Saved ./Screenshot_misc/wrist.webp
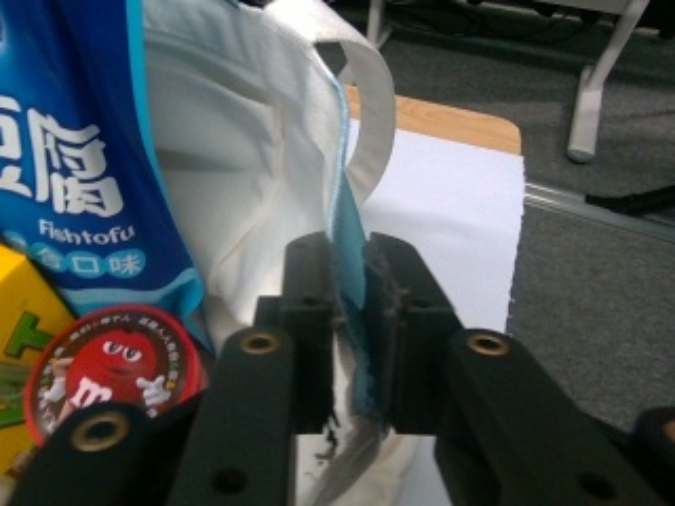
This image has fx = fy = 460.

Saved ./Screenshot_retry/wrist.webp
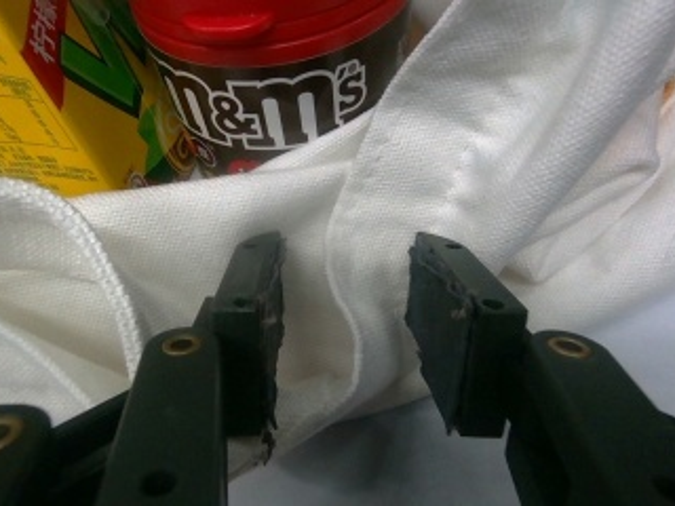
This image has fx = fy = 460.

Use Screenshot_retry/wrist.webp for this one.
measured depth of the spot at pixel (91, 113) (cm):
10.8
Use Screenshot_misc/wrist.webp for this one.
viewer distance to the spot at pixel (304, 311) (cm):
7.7
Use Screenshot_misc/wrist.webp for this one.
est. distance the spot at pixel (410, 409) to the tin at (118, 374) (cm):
12.9
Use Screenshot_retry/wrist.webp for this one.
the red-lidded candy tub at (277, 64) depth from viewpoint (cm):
8.7
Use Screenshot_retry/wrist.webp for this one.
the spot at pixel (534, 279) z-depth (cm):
11.4
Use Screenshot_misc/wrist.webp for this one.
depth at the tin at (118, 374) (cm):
16.7
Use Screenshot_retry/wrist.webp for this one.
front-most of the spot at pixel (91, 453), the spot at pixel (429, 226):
spot at pixel (91, 453)
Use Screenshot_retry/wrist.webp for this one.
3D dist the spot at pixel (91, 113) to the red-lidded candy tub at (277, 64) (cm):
5.4
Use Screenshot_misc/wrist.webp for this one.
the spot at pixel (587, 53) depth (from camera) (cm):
172.4
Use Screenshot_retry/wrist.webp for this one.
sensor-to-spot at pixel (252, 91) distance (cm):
9.1
